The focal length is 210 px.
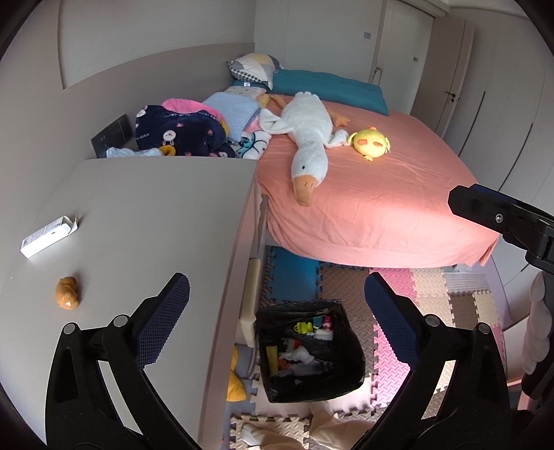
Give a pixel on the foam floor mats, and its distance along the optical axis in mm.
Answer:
(433, 287), 991 mm

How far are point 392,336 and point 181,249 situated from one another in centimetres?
24.1

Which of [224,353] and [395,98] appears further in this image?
[395,98]

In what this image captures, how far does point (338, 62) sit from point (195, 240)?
2935 mm

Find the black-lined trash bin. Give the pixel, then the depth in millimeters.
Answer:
(350, 360), 641 millimeters

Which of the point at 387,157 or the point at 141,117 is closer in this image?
the point at 141,117

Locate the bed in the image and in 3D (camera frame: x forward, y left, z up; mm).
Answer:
(381, 194), at (809, -427, 108)

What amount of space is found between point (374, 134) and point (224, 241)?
995mm

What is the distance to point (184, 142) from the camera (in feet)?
1.696

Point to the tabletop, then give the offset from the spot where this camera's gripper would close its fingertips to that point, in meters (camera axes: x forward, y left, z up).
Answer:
(156, 208), offset (0.156, 0.184, 0.053)

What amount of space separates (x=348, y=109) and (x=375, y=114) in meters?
0.282

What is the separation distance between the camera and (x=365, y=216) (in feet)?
2.688

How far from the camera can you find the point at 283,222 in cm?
86.3

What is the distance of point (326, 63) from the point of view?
7.132ft

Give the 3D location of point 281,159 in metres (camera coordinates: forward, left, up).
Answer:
(0.873, -0.013, 0.257)

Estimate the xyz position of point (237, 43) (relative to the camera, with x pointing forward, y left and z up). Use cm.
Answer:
(140.8, 37.0, 159.7)

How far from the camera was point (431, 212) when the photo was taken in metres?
0.798

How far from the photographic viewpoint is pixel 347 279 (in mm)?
1035

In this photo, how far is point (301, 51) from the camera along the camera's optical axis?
2.069 m

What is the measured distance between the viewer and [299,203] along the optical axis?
732 mm

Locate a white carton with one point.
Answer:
(48, 235)

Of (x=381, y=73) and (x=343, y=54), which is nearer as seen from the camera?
(x=343, y=54)
